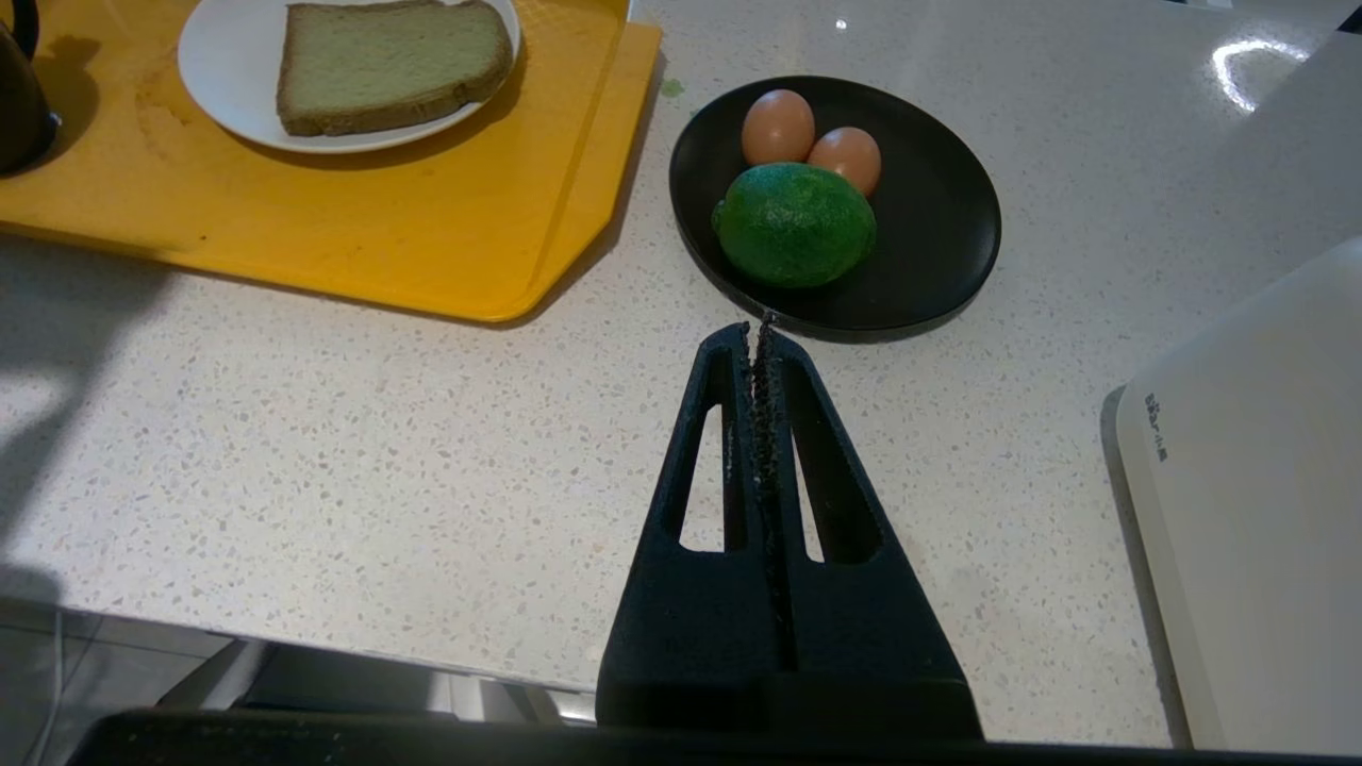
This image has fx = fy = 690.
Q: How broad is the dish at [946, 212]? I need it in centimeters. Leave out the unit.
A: 20.0
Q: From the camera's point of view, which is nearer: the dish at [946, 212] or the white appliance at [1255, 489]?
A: white appliance
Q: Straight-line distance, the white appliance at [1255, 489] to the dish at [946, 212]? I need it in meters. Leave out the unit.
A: 0.224
